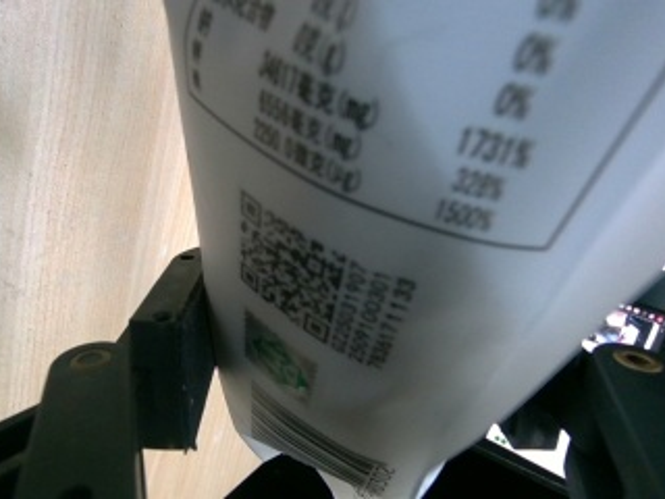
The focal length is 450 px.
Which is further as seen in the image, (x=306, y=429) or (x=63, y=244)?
(x=63, y=244)

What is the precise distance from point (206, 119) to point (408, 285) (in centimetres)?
3.1

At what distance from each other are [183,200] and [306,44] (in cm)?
19.0

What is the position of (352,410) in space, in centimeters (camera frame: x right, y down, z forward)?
(0.3, 2.5, 7.1)

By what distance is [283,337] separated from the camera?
67 millimetres

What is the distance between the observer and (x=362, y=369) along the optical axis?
2.53 inches

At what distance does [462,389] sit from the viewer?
0.207ft

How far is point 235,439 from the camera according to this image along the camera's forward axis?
364 millimetres

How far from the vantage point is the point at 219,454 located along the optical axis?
345mm

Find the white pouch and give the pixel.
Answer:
[393, 208]

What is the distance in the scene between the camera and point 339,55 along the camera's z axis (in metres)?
0.041

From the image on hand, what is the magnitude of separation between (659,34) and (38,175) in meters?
0.171

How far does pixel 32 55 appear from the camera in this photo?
5.30 inches

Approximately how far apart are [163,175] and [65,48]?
67 millimetres

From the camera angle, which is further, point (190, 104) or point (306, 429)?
point (306, 429)

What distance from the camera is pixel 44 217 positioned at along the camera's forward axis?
6.15 inches

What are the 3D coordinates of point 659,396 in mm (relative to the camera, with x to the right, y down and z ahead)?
(45, 20, 66)

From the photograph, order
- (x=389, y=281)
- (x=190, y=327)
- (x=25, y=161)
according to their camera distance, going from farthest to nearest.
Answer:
(x=25, y=161) → (x=190, y=327) → (x=389, y=281)
